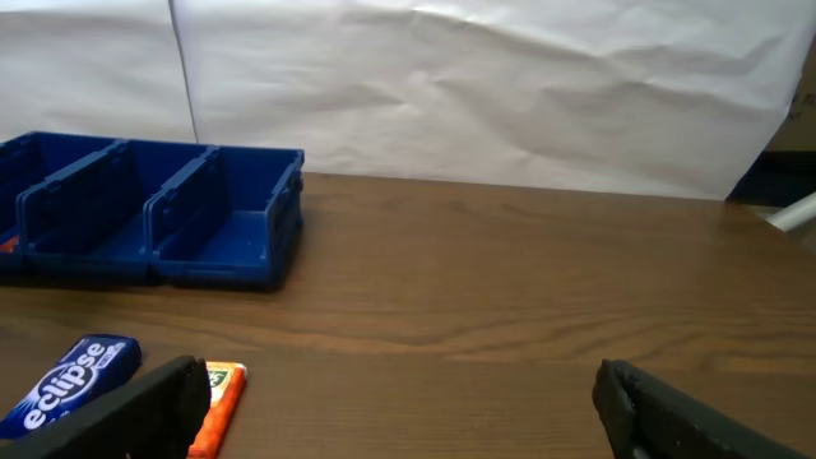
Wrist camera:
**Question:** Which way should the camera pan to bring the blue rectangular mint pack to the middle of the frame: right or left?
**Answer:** left

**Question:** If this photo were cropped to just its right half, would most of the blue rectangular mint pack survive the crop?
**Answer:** no

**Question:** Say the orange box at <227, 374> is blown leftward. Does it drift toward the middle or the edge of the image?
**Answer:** the edge

